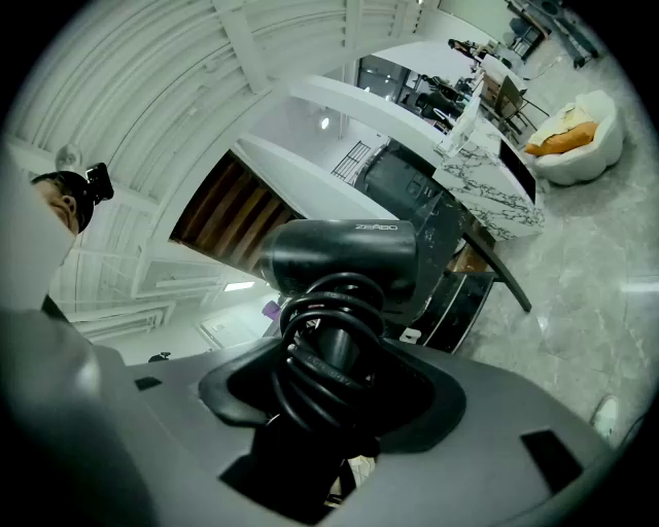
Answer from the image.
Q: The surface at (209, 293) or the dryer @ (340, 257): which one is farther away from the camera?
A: surface at (209, 293)
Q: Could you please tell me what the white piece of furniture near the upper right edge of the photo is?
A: A white armchair.
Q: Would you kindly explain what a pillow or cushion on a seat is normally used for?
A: It is normally used to make sitting or leaning back more comfortable.
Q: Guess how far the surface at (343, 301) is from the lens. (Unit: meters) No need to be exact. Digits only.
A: 0.1
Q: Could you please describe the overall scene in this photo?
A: This is a wide, fisheye view of a bright indoor space with a pale ceiling and a shiny grey floor. A black device with a coiled cord sits in the middle foreground, and part of a person's head with something dark strapped to it shows at the left. Further back there are a marble-patterned counter, some seating and a person's legs near the top right.
